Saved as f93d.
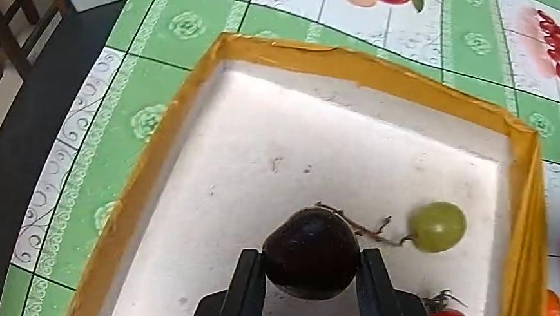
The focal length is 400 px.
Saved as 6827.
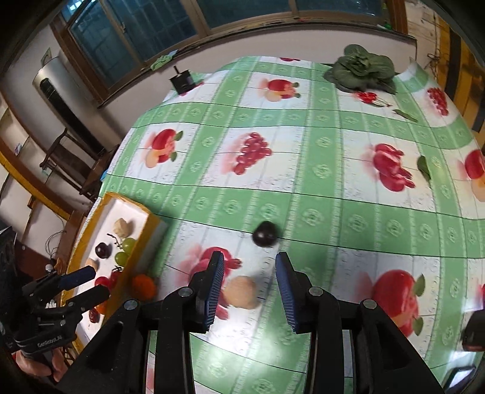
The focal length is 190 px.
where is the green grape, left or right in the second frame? left
